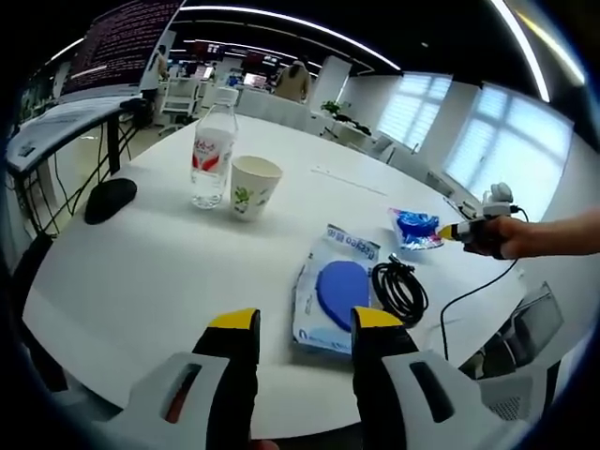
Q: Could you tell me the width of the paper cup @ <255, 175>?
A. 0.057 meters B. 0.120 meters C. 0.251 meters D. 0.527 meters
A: A
